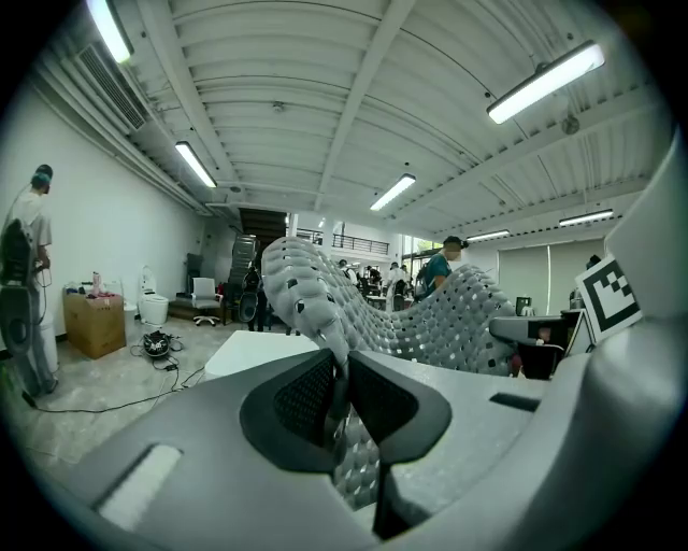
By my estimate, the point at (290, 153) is 1.95 metres from the camera.
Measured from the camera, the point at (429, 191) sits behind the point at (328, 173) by 0.33 metres.
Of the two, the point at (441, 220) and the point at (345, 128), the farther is the point at (441, 220).
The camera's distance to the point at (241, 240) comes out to 3.39 metres.
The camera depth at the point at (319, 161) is 2.14 metres.
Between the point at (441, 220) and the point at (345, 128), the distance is 3.41 metres.
